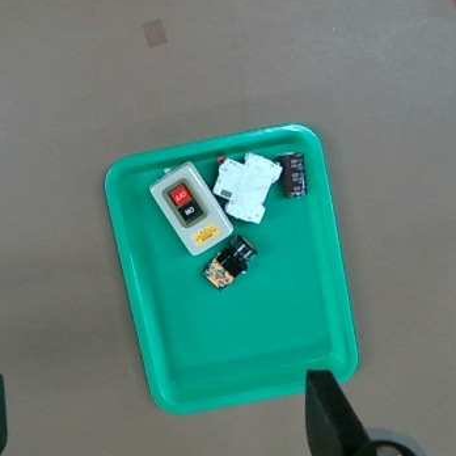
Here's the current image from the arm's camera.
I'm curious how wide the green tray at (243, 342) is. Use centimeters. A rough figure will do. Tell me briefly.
Width-wise, the green tray at (243, 342) comes in at 26cm.
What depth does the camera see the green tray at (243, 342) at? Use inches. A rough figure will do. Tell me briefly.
From where the picture was taken, the green tray at (243, 342) is about 26in away.
